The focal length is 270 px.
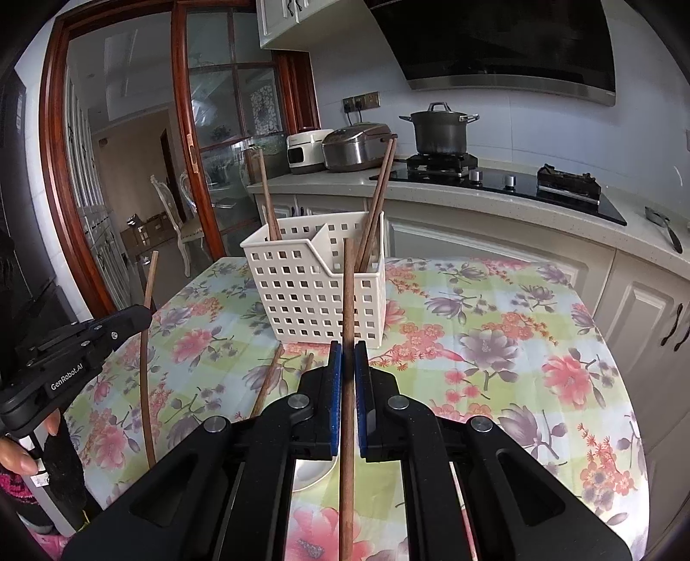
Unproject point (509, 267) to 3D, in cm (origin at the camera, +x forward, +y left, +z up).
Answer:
(44.2, -31.2, 3.3)

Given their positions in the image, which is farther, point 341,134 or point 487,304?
point 341,134

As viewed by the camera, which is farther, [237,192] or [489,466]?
[237,192]

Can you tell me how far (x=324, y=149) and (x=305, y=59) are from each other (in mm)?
876

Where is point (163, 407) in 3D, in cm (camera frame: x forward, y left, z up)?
(25.9, 23.8, -15.9)

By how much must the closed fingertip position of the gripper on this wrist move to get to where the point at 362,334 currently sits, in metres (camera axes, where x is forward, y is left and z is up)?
(0.180, -0.018, -0.021)

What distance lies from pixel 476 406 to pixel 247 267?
0.534m

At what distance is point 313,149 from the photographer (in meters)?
1.193

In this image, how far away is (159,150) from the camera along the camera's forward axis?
4.014 m

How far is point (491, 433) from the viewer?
0.061m

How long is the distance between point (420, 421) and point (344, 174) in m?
1.097

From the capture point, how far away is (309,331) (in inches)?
12.80

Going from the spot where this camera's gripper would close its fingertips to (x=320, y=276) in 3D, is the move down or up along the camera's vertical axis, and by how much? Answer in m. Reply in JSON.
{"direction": "up", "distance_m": 0.045}

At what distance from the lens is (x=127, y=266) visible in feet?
10.474

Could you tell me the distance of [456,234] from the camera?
673 mm

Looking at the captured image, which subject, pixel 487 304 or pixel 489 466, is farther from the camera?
pixel 487 304

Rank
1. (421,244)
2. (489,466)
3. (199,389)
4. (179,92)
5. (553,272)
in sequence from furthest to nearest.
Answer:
(179,92) > (421,244) > (553,272) > (199,389) > (489,466)

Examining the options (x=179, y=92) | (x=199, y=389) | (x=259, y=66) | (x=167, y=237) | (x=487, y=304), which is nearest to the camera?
(x=199, y=389)

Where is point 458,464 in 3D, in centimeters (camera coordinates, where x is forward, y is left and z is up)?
(6.3, -3.5, -5.5)

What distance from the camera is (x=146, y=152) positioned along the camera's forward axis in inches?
148.85

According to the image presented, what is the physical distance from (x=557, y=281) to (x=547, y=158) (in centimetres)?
76.3

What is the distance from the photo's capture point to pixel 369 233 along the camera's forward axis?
304 mm

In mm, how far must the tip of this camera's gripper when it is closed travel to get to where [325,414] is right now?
52

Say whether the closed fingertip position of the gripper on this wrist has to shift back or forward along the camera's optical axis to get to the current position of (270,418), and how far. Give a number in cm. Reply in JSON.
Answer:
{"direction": "back", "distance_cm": 5.9}

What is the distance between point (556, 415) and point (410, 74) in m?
1.243

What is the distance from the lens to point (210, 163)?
4.026 ft

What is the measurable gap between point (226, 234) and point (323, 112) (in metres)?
0.975
